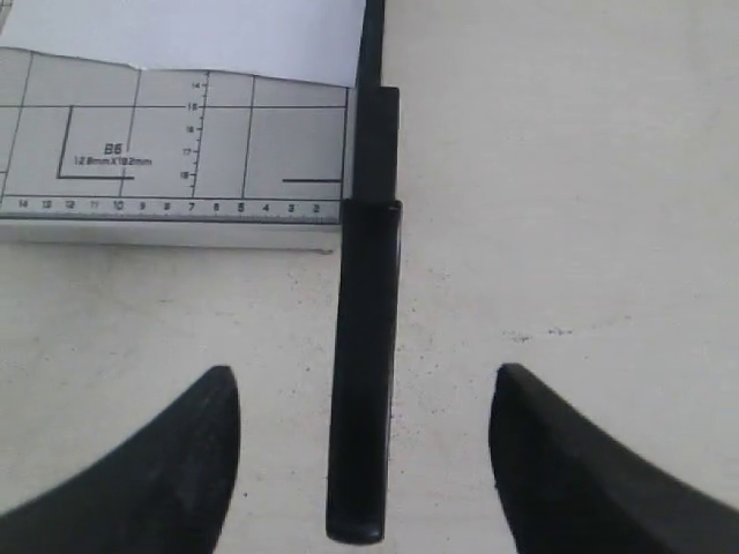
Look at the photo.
Input: How far into the scene is the spot at (61, 132), counting from the camera? Roughly is fine. Tell me briefly.
Output: In camera coordinates, the spot at (61, 132) has a depth of 244 mm.
Input: How far into the scene is the spot at (687, 329), counting from the camera? Roughly is fine. Tell me briefly.
Output: In camera coordinates, the spot at (687, 329) has a depth of 238 mm.
Input: How far into the scene is the spot at (464, 84), counting from the camera? Roughly is fine. Tell me briefly.
Output: In camera coordinates, the spot at (464, 84) has a depth of 274 mm.
Input: How far into the scene is the spot at (298, 77), counting from the camera? Roughly is fine. Tell me briefly.
Output: In camera coordinates, the spot at (298, 77) has a depth of 240 mm.
